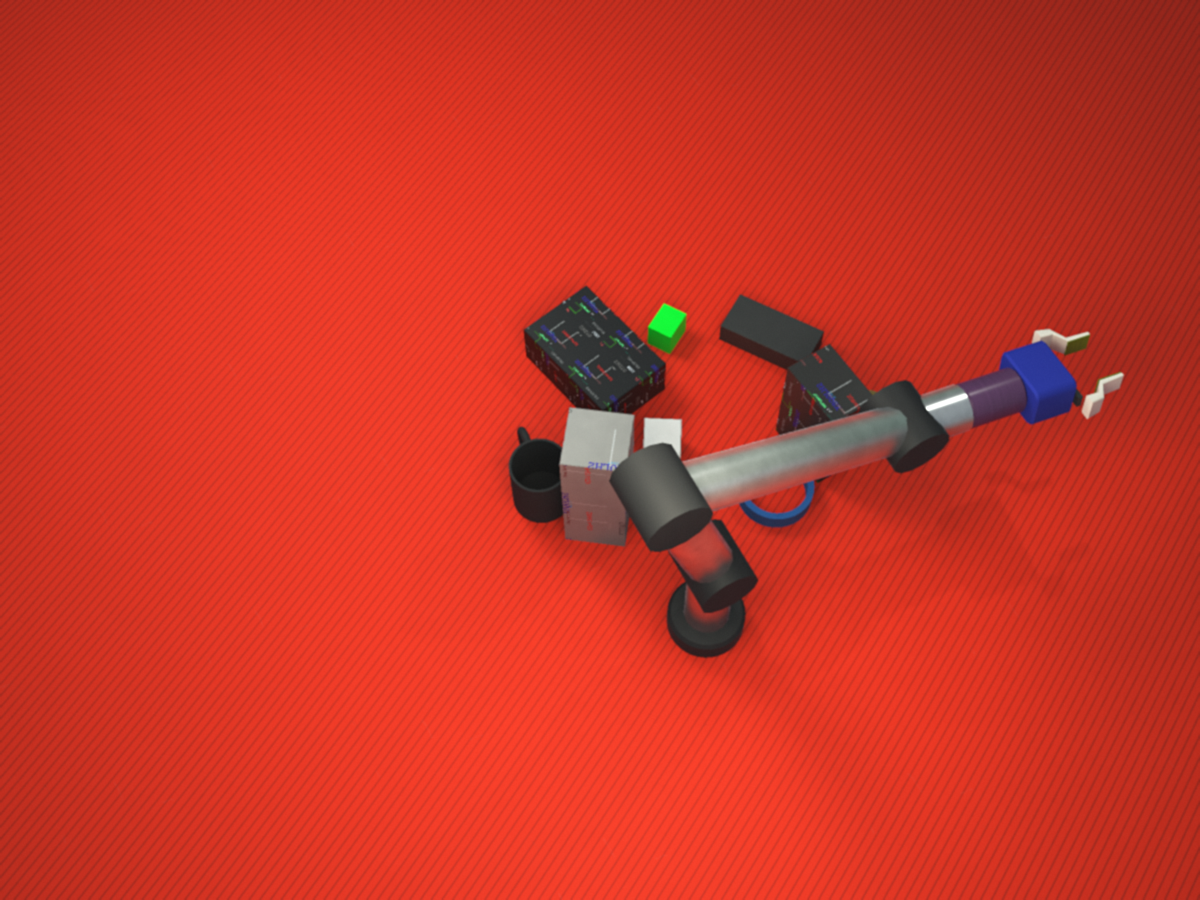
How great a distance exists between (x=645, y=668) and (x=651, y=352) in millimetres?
392

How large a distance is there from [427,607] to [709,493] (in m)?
0.502

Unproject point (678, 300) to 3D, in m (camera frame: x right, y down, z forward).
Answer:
(0.103, -0.196, 1.932)

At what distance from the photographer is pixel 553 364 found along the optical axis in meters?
1.825

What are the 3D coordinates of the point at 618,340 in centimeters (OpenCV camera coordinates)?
(2.3, -13.6, 182.8)

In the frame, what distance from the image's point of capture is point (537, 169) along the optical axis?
6.678 ft

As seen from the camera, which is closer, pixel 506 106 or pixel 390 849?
pixel 390 849

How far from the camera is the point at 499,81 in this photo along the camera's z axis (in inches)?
83.09

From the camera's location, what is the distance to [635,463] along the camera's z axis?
133.7cm

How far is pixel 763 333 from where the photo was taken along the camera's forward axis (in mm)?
1867

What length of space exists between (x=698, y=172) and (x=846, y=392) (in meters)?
0.487

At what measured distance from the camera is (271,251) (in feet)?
6.483

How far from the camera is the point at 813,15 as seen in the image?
7.096 feet

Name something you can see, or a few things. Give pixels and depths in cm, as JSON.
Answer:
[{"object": "block", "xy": [666, 328], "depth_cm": 186.4}]

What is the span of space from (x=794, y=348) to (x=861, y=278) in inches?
6.54

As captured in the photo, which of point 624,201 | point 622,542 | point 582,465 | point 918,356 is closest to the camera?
point 582,465

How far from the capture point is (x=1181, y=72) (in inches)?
82.83
